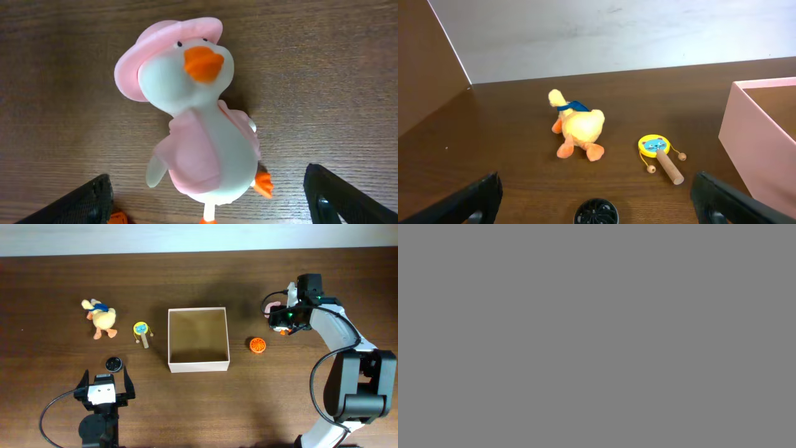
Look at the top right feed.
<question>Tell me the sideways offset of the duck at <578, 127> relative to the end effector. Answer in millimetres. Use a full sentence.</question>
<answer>Measured left/right from the fingertips, the duck at <578, 127> sits 32 mm to the left.</answer>
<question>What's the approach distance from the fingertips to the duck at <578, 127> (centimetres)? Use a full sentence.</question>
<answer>The fingertips would draw level with the duck at <578, 127> after a forward move of 21.8 cm.</answer>
